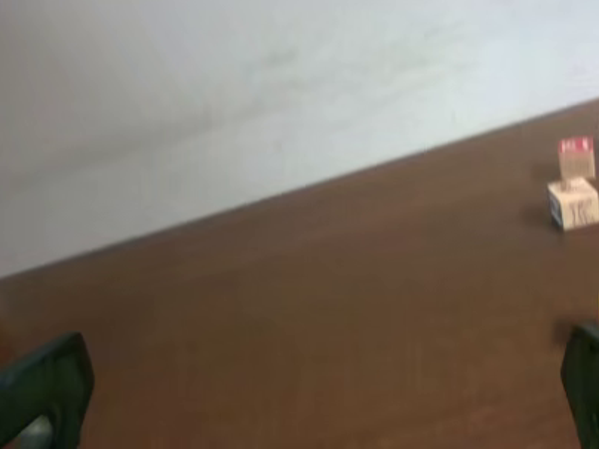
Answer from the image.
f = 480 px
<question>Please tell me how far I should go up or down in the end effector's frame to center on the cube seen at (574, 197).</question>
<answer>4.4 in down.</answer>
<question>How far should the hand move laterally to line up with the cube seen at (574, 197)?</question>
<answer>7.9 in right.</answer>
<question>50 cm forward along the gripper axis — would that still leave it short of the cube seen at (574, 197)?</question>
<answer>No.</answer>
